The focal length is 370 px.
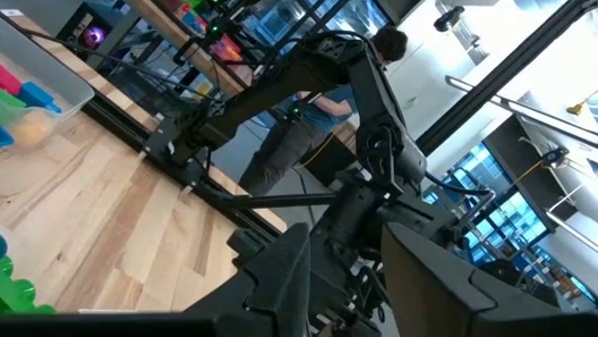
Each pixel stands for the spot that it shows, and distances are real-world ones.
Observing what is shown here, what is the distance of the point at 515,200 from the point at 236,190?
4.516m

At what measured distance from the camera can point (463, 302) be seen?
0.196 ft

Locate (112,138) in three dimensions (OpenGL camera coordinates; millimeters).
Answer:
(-336, 53, -679)

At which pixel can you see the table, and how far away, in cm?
(122, 211), 55.7 cm

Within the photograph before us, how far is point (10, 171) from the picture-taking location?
0.457 meters

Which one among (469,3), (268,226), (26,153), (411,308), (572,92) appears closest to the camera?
(411,308)

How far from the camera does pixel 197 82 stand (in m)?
3.129

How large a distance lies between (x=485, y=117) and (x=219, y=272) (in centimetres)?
433.5

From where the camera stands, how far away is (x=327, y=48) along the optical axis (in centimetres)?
52.7

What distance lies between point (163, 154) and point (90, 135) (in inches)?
5.18

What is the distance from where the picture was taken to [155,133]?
0.768m

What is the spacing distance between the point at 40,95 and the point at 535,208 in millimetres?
5103

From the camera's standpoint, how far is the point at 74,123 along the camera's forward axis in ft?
2.051

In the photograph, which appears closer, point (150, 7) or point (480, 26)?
point (150, 7)

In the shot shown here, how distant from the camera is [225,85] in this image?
1.895 metres

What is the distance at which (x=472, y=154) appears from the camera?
4428 mm

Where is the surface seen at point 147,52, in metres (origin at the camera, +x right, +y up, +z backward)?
(-1.122, 0.859, -2.790)

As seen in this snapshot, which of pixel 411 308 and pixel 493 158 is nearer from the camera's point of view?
pixel 411 308
